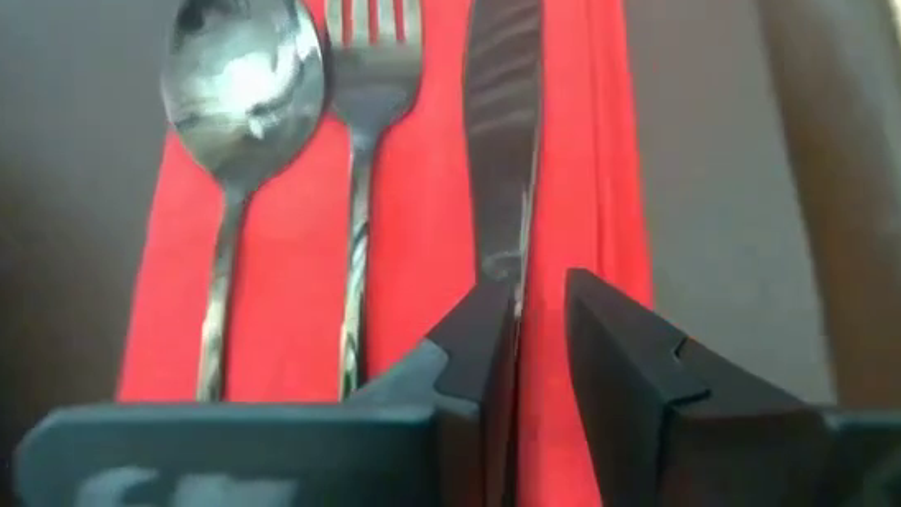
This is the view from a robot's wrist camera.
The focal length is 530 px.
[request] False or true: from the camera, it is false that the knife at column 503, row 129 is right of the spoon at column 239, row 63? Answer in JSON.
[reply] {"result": "false"}
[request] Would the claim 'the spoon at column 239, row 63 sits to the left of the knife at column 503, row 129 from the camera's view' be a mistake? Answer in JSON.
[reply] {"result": "no"}
